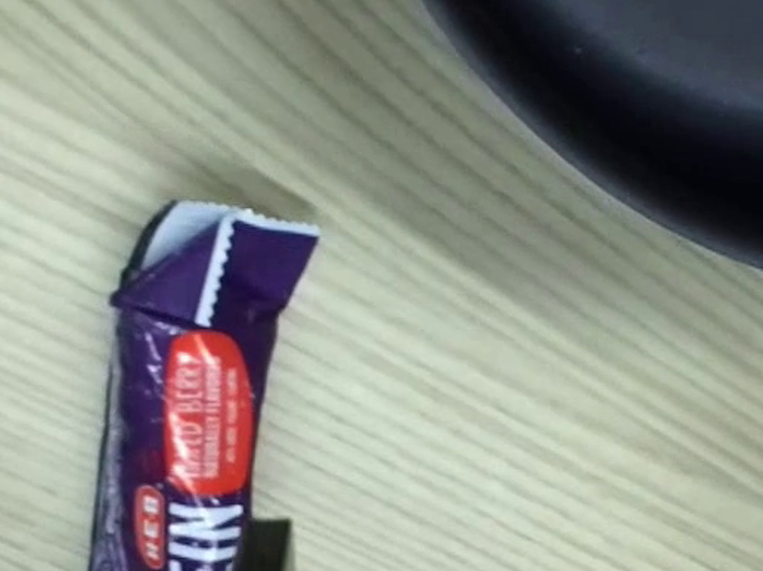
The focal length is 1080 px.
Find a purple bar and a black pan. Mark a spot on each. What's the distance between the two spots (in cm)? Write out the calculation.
Purple bar: pixel (182, 403), depth ≈ 23.3 cm
Black pan: pixel (757, 196), depth ≈ 23.6 cm
Gap in the image plane ≈ 13.4 cm
Depth gap = 23.6 - 23.3 = 0.3 cm
Distance = √(gap in the image plane² + depth gap²) = √(13.4² + 0.3²) = 13.4 cm
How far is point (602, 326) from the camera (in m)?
0.278
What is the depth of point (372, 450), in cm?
28.0
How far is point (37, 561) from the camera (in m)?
0.277
